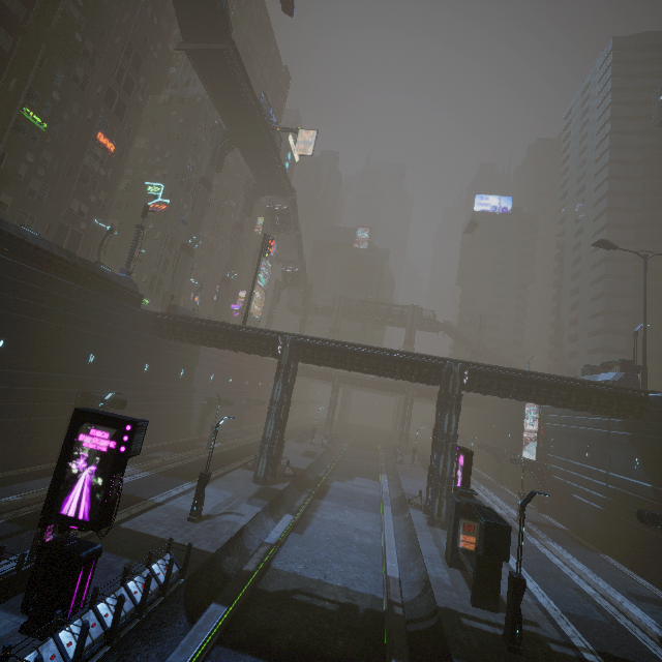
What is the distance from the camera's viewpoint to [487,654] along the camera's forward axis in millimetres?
11789

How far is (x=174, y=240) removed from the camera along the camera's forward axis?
45.7 m

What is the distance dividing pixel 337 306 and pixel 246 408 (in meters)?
32.7

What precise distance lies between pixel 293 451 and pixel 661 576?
1304 inches

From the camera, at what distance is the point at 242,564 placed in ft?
53.4

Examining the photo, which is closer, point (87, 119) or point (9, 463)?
point (9, 463)

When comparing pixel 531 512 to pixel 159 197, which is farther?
pixel 531 512

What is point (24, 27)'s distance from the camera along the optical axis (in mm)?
26375

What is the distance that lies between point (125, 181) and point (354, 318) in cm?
5031

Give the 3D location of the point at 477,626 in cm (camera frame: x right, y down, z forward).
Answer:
(587, 1185, 1328)

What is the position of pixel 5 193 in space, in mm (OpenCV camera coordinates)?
(-25430, -10714, 25875)

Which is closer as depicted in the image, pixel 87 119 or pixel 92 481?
pixel 92 481

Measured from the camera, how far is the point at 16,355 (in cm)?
1936

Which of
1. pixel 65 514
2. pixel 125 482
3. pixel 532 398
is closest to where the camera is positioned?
pixel 65 514

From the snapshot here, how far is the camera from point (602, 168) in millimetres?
59188

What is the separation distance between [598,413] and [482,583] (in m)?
17.1

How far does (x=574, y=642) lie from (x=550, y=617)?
160 cm

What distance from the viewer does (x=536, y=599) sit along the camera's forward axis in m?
16.3

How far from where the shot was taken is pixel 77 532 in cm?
1466

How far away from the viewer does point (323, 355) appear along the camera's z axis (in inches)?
1064

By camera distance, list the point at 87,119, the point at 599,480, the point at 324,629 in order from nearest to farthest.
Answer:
the point at 324,629 < the point at 599,480 < the point at 87,119

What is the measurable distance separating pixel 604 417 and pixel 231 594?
30.4 metres

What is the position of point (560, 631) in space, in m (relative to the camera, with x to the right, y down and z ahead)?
(9.68, 12.70, 13.98)
